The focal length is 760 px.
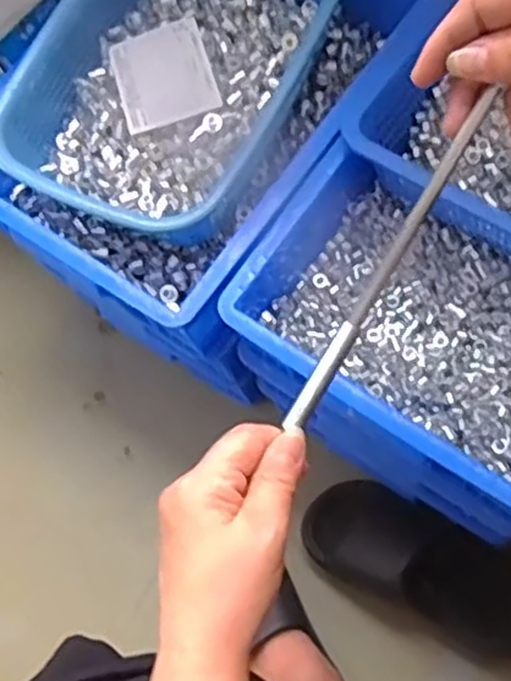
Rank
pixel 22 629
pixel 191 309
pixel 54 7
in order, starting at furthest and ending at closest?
1. pixel 22 629
2. pixel 54 7
3. pixel 191 309

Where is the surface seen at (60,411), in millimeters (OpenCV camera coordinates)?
(-240, 87, 947)

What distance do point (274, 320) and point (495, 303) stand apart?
198 mm

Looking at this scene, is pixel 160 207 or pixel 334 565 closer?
pixel 160 207

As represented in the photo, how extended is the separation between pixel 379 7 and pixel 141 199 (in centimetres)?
31.6

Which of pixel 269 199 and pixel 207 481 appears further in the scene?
pixel 269 199

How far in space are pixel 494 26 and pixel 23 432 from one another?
2.494ft

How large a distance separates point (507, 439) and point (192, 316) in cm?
27.6

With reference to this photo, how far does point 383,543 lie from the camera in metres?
0.763

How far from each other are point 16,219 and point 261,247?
0.227 m

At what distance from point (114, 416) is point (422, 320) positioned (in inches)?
16.88

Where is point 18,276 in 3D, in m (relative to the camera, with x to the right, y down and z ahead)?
(-0.314, -0.085, 1.021)

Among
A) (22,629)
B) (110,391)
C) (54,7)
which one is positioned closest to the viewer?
(54,7)

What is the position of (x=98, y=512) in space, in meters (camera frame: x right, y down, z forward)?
(-0.186, 0.204, 0.910)

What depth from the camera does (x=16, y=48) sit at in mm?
734

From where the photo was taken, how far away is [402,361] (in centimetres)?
67.5

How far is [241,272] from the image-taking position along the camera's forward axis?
625 mm

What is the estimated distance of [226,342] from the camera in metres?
0.704

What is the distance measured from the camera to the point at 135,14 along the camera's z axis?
0.778 metres

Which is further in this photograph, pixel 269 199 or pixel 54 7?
pixel 54 7

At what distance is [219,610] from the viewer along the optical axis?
35.5cm

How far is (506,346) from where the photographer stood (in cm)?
65.6

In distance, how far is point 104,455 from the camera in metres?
0.927
